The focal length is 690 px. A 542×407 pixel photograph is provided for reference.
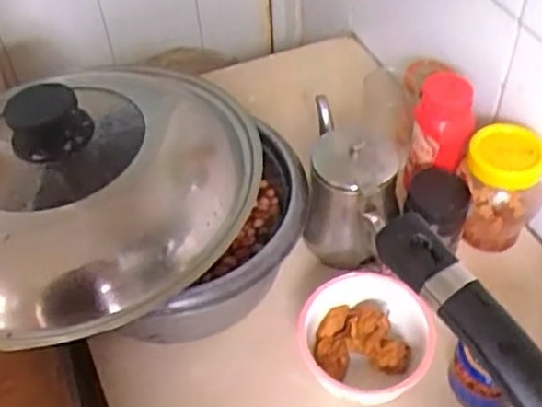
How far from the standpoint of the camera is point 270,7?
3.796 ft

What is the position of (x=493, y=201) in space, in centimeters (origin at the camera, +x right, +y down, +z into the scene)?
(22.8, -0.2, 69.2)

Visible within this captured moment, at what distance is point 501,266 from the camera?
0.76 m

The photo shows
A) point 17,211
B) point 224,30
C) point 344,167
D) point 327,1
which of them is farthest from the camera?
point 224,30

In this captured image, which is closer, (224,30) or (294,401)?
(294,401)

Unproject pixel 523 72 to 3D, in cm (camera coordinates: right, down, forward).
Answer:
(26.2, -13.6, 69.5)

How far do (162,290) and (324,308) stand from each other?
16.0 cm

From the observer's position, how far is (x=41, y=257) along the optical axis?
63.5 cm

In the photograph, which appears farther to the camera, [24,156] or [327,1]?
[327,1]

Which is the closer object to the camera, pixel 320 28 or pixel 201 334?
pixel 201 334

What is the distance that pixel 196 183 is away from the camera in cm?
71.1

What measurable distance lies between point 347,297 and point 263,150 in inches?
6.87

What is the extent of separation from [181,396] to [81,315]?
137mm

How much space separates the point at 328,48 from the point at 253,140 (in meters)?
0.32

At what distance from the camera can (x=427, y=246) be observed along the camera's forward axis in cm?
39.9

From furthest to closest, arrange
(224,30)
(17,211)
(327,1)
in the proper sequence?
(224,30), (327,1), (17,211)

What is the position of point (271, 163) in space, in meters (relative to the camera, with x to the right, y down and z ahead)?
(0.001, -0.042, 0.729)

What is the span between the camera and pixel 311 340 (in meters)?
0.66

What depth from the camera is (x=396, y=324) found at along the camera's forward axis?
0.67 meters

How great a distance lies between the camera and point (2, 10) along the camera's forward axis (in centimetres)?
120.1

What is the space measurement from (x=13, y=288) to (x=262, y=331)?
229 mm

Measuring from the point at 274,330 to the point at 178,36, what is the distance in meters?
0.73

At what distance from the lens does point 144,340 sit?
689mm
